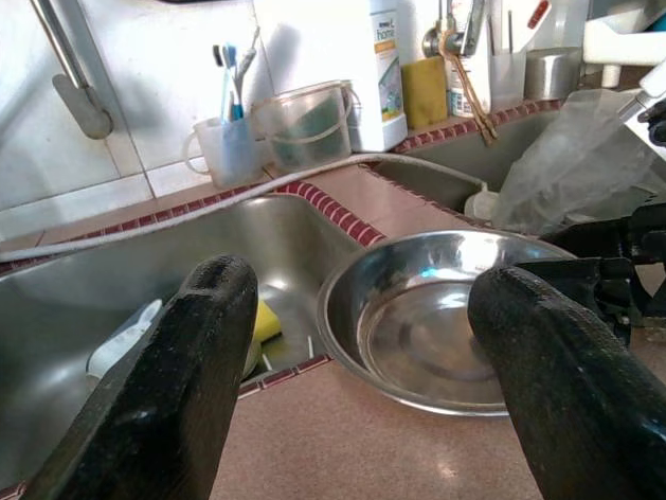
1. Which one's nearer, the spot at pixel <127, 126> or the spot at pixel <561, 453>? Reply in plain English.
The spot at pixel <561, 453> is in front.
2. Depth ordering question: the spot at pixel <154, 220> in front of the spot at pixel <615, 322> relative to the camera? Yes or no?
No
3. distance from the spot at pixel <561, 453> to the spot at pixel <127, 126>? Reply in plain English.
Somewhere around 574 millimetres.
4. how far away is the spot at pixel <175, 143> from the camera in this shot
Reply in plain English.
Depth: 554 millimetres.
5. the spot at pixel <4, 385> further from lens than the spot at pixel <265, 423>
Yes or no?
Yes
